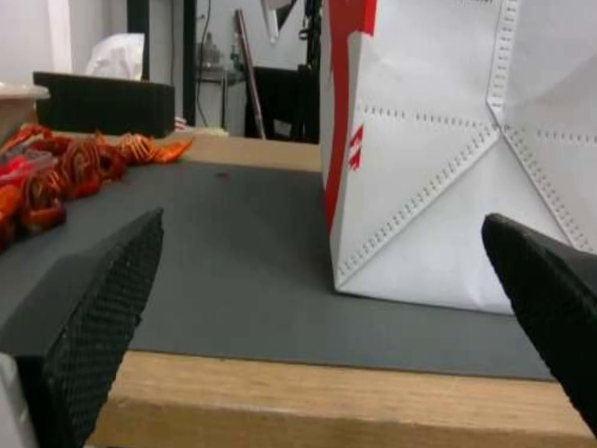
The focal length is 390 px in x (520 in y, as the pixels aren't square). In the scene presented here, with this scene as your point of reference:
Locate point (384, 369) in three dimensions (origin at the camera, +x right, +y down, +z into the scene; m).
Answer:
(0.045, 0.057, 0.204)

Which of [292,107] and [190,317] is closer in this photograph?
[190,317]

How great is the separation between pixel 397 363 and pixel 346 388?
0.114 ft

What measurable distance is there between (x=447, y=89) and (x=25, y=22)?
32.63 inches

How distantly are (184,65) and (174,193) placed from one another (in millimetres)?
982

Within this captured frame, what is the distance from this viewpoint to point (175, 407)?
0.566 ft

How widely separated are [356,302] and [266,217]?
15.7 cm

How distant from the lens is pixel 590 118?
24.3cm

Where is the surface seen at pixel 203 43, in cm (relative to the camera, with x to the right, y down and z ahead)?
(-47.9, -68.0, 188.8)

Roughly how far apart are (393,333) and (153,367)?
135 millimetres

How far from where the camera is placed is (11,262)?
268 mm

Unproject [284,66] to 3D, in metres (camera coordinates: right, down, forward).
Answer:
(-0.102, -0.883, 2.832)

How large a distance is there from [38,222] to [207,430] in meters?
0.230

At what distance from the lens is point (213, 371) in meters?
0.192

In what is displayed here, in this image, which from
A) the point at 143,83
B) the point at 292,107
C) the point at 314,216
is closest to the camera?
the point at 314,216

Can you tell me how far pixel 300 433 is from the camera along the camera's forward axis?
6.88 inches

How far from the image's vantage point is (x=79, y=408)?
7.7 centimetres

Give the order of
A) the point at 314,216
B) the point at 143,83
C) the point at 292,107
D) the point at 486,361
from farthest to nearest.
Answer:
1. the point at 292,107
2. the point at 143,83
3. the point at 314,216
4. the point at 486,361

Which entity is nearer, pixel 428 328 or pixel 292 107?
pixel 428 328

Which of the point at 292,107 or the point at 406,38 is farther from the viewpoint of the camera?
the point at 292,107

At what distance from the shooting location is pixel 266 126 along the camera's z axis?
285.9 centimetres

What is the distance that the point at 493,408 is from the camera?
186 mm

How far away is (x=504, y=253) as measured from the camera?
4.47 inches
